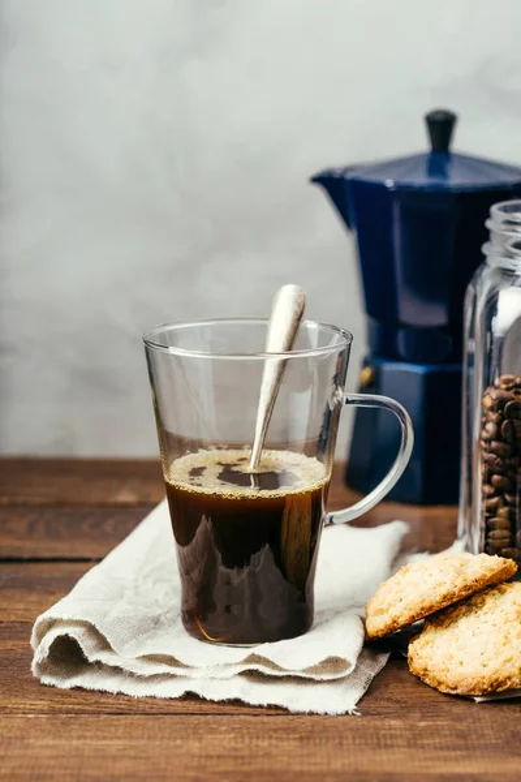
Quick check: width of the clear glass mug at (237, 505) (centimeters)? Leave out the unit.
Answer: 10.0
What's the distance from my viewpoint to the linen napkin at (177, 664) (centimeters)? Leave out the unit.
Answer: 72.5
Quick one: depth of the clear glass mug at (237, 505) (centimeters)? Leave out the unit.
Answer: 72.6
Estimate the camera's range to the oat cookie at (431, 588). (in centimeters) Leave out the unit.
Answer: 71.5
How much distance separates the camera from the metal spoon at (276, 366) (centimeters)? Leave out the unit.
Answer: 73.0
